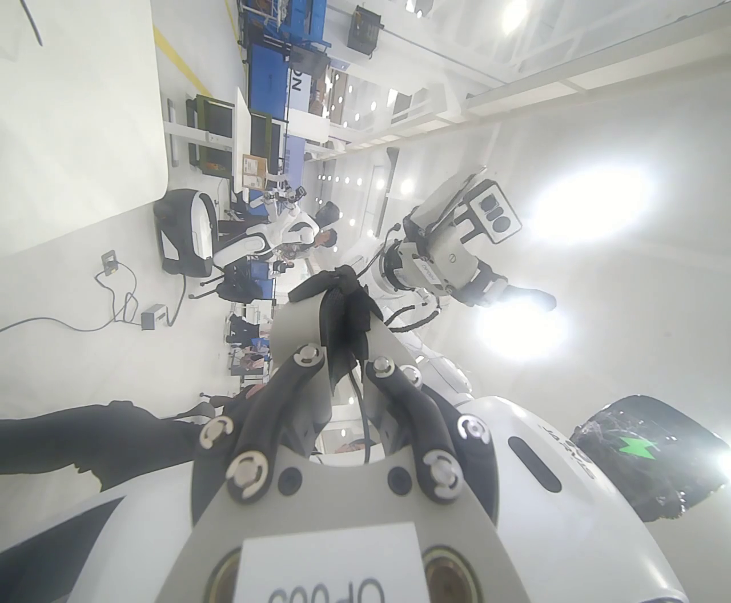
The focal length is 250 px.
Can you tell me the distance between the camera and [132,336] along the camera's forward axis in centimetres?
159.8

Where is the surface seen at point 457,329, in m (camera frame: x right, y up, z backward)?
(1.958, -0.560, -4.711)

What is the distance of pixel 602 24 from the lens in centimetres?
326.2

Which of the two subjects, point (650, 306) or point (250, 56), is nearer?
point (650, 306)

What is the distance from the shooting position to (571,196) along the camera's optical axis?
135.28 inches

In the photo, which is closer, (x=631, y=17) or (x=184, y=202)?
(x=184, y=202)

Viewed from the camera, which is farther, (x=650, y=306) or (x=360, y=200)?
(x=360, y=200)

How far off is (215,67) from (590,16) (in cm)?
486.2

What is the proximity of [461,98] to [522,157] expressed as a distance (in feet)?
5.494

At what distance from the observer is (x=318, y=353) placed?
0.320ft

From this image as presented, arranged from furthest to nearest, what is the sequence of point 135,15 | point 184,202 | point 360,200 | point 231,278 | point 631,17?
1. point 360,200
2. point 631,17
3. point 231,278
4. point 184,202
5. point 135,15

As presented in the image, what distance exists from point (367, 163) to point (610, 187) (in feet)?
16.243

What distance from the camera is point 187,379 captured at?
104.58 inches

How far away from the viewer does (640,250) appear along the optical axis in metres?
2.908

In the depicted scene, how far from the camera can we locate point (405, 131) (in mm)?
5408

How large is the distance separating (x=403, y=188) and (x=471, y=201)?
619.6cm

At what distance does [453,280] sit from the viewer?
0.234 meters

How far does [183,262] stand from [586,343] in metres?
4.579

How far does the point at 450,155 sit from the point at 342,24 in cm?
276.2

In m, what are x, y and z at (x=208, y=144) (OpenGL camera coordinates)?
(-0.921, 0.998, -1.642)

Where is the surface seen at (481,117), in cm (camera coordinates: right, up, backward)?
(227.7, 318.9, -447.1)

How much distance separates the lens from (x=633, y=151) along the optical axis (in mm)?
2997

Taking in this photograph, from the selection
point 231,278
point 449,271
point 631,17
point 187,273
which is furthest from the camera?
point 631,17
